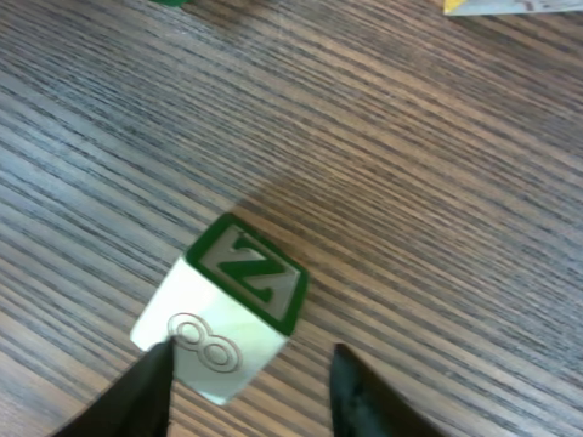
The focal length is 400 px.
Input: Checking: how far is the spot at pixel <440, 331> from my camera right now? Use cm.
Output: It's roughly 11.0 cm from the lens.
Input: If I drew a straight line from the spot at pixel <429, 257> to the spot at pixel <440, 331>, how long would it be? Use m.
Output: ~0.022 m
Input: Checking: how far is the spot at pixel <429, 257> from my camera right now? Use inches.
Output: That's 4.1 in.
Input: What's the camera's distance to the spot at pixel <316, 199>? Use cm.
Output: Estimated at 10.4 cm.
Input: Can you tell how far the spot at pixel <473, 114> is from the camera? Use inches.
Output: Looks like 3.5 in.
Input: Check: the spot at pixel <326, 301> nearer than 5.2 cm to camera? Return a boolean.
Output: False
